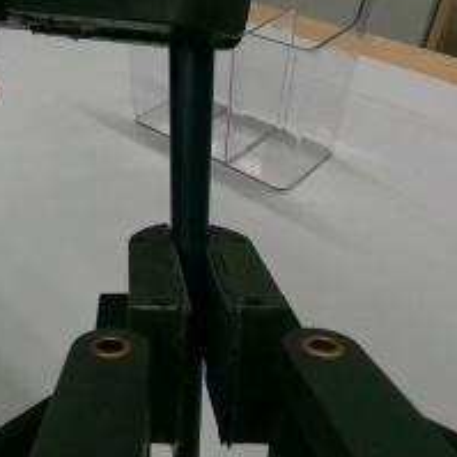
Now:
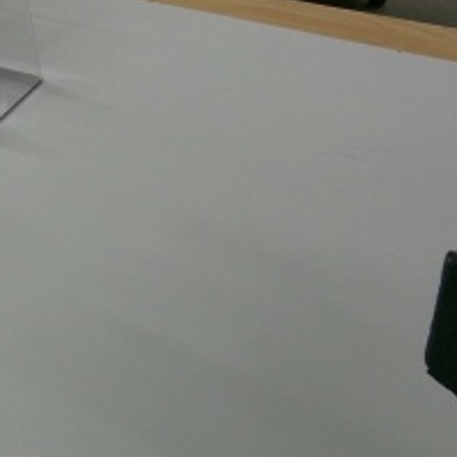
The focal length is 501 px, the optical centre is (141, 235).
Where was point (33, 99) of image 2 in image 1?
[321, 173]
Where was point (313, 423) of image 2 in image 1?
out of view
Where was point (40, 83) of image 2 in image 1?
[329, 156]
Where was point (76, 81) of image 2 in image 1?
[369, 160]
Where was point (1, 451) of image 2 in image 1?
out of view
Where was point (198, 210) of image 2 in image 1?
out of view
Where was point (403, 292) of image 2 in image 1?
out of view
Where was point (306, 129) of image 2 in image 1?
out of view
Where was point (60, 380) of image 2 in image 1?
out of view
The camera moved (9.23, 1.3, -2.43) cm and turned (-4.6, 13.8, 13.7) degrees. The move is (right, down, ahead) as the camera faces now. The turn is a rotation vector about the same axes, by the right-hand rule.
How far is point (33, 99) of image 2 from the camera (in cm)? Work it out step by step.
Match in image 1: (321, 173)
Lens distortion: small
With the camera's turn undone = (321, 173) rotated by (4.6, -13.8, -13.7) degrees = (173, 110)
Parallax in x = 173 - 33 = 140 px
Pixels from centre = 173 - 141 = 32 px
Depth = (focal length × move right - pixels from centre × move ahead) / parallax = (501 × 9.23 - 32 × (-2.43)) / 140 = (4624.23 - (-77.76)) / 140 = 4701.99 / 140 = 33.6 cm
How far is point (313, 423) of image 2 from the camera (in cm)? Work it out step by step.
Match in image 1: out of view, so can't triangulate
Depth by eye ≈ 18.7 cm
